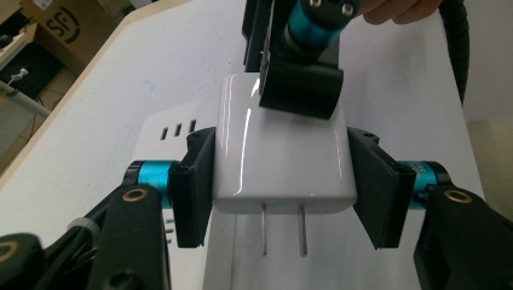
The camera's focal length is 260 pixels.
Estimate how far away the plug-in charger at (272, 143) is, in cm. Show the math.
True span ~ 4.3 cm
Edge pixels: (215, 143), (347, 143)
Span in pixels = 347 - 215 = 132 px
Distance from the camera = focal length * true span / span in pixels = 260 * 4.3 / 132 = 8.5 cm
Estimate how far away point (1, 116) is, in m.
1.425
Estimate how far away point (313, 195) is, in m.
0.076
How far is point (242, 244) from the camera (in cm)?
17.0
